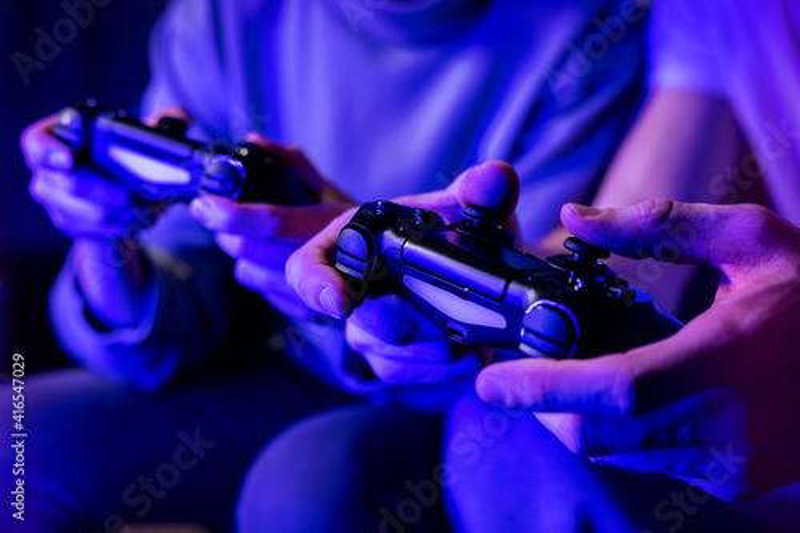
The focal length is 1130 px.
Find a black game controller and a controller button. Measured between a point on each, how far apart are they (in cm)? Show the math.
Black game controller: pixel (496, 285), depth ~ 46.8 cm
Controller button: pixel (549, 330), depth ~ 45.0 cm
Gap in the image plane ~ 2.6 cm
Depth gap = 46.8 - 45.0 = 1.8 cm
Total distance = sqrt(gap in the image plane**2 + depth gap**2) = sqrt(2.6**2 + 1.8**2) = 3.2 cm
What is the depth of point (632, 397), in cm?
43.6
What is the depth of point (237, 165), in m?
0.605
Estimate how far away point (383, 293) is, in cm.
52.3
